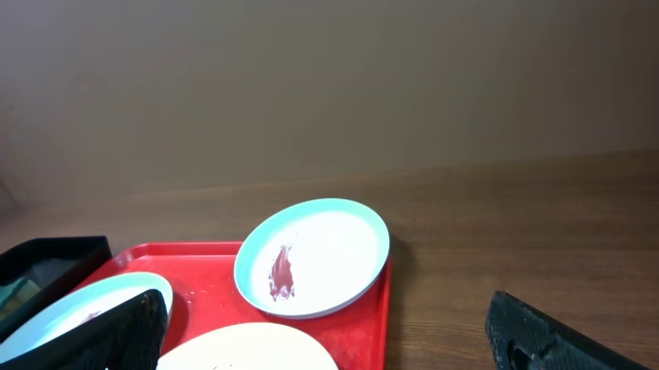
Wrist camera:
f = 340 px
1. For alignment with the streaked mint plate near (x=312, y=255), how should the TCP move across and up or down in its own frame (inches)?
Aligning the claw with the streaked mint plate near (x=312, y=255) in the tool frame takes 0.7in to the left and 6.8in down.
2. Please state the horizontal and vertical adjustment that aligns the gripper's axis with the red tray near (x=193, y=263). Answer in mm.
Aligning the claw with the red tray near (x=193, y=263) in the end effector's frame takes 184mm to the left and 216mm down.
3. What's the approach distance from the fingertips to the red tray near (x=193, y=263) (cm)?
About 29.4cm.
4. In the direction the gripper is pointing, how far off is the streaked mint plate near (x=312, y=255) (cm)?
About 25.6cm.
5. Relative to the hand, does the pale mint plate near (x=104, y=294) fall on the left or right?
Pretty sure it's left.
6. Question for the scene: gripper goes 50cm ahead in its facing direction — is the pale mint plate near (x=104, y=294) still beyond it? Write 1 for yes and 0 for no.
0
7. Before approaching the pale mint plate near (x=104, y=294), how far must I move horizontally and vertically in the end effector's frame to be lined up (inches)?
Aligning the claw with the pale mint plate near (x=104, y=294) in the end effector's frame takes 11.0in to the left and 8.9in down.
